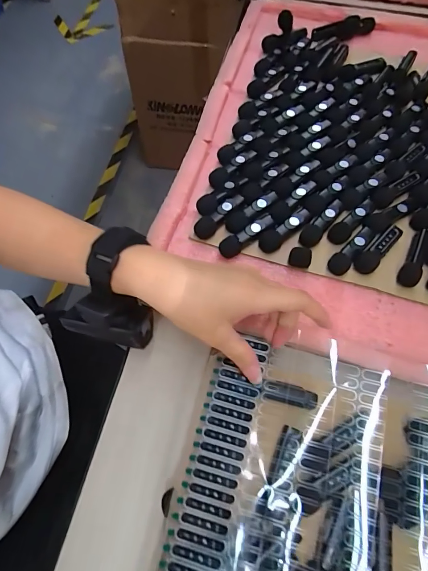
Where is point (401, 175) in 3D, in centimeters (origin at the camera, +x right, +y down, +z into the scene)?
(20.6, -12.2, 36.7)

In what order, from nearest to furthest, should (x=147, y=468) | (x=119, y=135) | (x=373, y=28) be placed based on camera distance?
(x=147, y=468), (x=373, y=28), (x=119, y=135)

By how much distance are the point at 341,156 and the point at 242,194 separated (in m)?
0.12

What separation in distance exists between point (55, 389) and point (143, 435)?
0.15 m

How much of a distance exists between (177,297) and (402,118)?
0.36 m

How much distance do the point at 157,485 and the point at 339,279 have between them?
24.0 cm

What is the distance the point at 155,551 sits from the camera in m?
0.26

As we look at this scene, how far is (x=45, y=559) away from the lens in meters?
0.38

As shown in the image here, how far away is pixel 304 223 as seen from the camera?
13.58 inches

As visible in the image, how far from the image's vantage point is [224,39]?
2.818ft

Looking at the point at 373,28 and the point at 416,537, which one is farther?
the point at 373,28

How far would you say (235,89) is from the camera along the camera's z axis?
43.7cm

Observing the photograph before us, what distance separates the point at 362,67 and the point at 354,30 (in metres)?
0.08

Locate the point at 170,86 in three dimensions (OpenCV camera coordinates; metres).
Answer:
(-0.129, -0.598, 1.005)

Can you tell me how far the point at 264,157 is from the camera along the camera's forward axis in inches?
14.77

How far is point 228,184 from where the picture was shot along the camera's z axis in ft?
1.18

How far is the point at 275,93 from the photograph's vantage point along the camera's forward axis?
414 millimetres

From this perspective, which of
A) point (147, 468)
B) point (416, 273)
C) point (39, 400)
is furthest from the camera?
point (39, 400)

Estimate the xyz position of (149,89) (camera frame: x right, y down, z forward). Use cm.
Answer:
(-19.6, -60.0, 102.5)

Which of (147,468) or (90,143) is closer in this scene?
(147,468)

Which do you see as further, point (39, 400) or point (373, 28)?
point (373, 28)

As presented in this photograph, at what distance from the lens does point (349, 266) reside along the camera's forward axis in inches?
13.03

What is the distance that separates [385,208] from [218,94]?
0.25 meters
